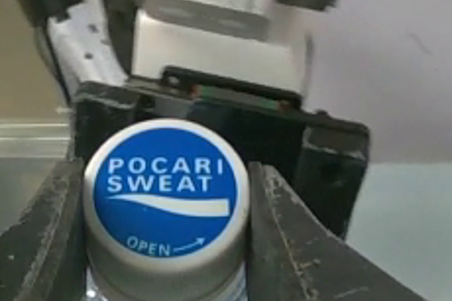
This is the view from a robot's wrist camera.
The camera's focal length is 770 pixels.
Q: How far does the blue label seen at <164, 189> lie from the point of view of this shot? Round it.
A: 5in
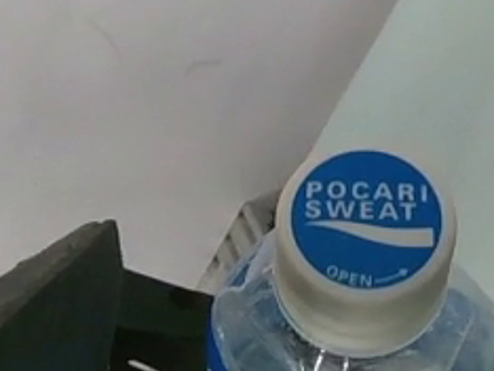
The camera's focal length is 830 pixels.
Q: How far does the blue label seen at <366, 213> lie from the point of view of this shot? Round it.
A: 6in
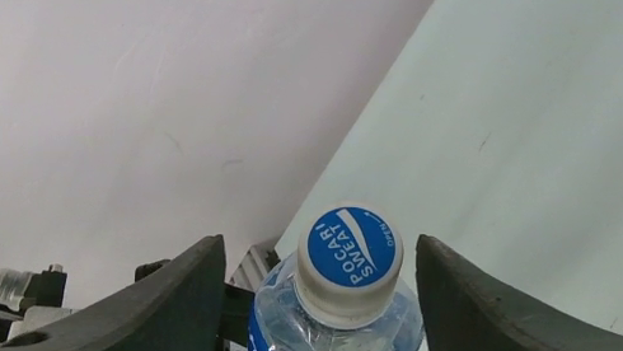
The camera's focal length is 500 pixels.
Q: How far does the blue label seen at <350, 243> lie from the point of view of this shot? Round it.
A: 6in
